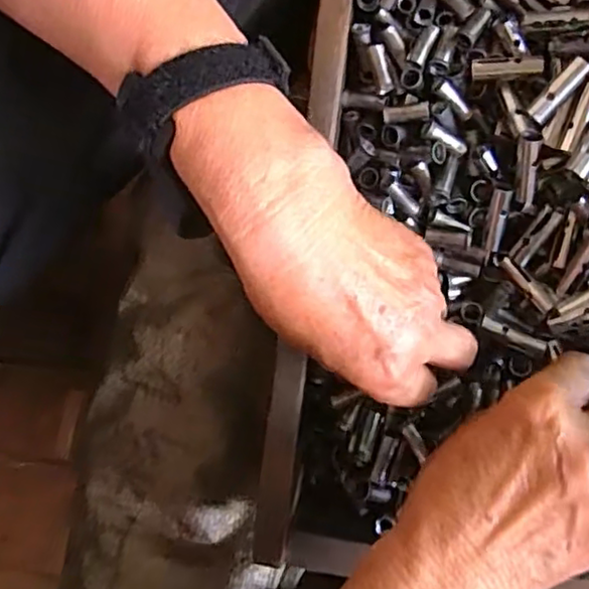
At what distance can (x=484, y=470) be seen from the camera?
0.899ft

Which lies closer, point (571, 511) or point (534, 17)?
point (571, 511)

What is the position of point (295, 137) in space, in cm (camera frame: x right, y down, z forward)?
(0.2, -6.6, 26.3)

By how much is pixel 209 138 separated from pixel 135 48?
2.01 inches

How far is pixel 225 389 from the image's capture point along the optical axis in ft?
1.312

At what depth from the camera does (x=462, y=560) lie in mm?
269

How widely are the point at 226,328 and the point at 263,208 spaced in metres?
0.152

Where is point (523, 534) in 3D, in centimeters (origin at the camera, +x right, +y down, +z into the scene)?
(9.5, 9.6, 26.9)

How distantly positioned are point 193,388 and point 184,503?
0.212ft

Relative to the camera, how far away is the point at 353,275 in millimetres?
268

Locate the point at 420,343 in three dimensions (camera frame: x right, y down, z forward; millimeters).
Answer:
(56, 20, 278)

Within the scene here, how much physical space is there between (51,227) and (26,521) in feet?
1.179

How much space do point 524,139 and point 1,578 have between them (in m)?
0.797

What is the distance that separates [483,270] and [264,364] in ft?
0.458

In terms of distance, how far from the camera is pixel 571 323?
32.6 cm

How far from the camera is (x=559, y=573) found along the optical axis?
0.900ft

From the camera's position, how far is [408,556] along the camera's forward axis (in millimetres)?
273

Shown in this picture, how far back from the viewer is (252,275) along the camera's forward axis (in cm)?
26.5

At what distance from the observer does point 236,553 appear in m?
0.392
